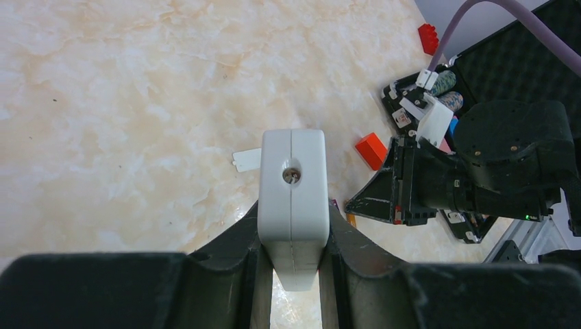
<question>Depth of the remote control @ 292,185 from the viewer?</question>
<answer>approximately 3.4 inches</answer>
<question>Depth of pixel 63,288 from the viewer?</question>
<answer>approximately 1.2 inches</answer>
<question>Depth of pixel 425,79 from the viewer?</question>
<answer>approximately 12.4 inches</answer>
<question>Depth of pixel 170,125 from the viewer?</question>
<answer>approximately 12.6 inches</answer>
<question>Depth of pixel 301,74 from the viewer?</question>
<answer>approximately 17.4 inches</answer>
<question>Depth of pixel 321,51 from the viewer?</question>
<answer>approximately 18.8 inches</answer>
